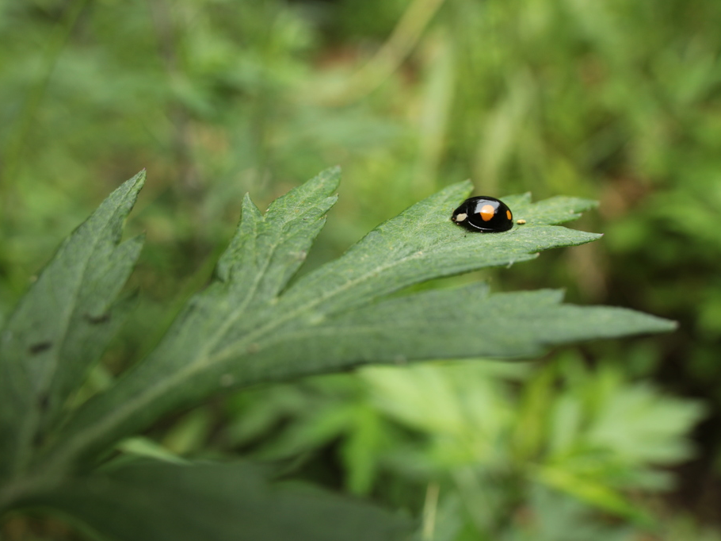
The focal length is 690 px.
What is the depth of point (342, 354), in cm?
5.7
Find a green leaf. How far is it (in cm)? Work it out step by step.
Location: (349, 305)
Edge pixels: (67, 427), (597, 237)
Span in the image = √((597 - 67)² + (427 - 237)²) = 563 px
Physical span ≈ 5.1 cm
Depth = focal length · physical span / span in the image = 690 · 5.1 / 563 = 6.3 cm
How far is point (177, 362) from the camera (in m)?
0.063
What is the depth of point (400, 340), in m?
0.056
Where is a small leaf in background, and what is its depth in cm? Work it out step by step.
Location: (60, 326)
Edge pixels: (2, 467), (141, 172)
Span in the image = √((141 - 2)² + (467 - 172)²) = 326 px
Physical span ≈ 3.0 cm
Depth = focal length · physical span / span in the image = 690 · 3.0 / 326 = 6.3 cm
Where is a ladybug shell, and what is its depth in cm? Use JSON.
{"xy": [483, 214], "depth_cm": 7.0}
